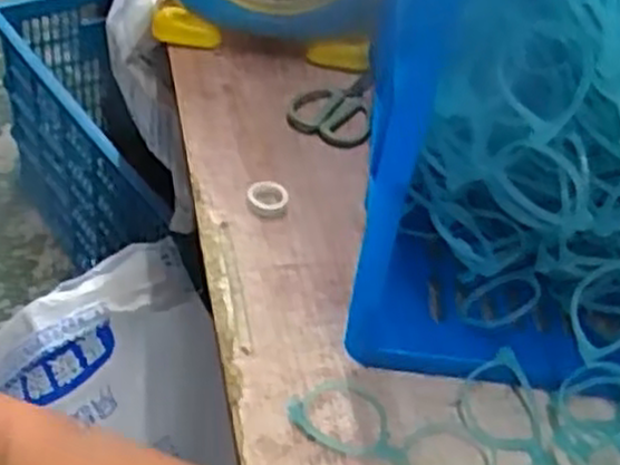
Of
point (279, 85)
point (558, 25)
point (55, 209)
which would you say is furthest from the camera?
point (55, 209)

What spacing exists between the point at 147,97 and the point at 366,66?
27.5 centimetres

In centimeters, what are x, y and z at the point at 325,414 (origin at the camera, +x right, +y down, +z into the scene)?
(1.0, 12.4, 57.5)

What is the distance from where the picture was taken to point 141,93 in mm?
1000

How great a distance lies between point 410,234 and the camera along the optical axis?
69.0 cm

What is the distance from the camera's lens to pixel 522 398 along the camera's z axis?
0.613 meters

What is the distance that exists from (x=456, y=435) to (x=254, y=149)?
0.332 metres

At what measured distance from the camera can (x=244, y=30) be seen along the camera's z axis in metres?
0.868

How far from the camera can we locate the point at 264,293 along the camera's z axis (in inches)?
25.60

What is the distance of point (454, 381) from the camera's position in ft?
2.010

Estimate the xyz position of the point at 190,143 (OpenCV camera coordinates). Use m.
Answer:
(-0.111, -0.082, 0.782)

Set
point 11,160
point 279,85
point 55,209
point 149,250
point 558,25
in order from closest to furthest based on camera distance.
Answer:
point 558,25 < point 279,85 < point 149,250 < point 55,209 < point 11,160

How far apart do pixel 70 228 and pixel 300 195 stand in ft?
3.294

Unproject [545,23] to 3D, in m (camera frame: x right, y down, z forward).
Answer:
(0.130, -0.115, 0.485)

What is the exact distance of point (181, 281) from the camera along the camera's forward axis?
3.784ft

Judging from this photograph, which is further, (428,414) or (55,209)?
(55,209)

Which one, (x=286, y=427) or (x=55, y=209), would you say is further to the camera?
(x=55, y=209)

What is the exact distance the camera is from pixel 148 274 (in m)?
1.065

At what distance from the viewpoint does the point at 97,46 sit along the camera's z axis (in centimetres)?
169.5

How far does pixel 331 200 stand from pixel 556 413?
26.5 cm

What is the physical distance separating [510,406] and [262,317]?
189 millimetres

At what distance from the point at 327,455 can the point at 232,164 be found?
30.5cm
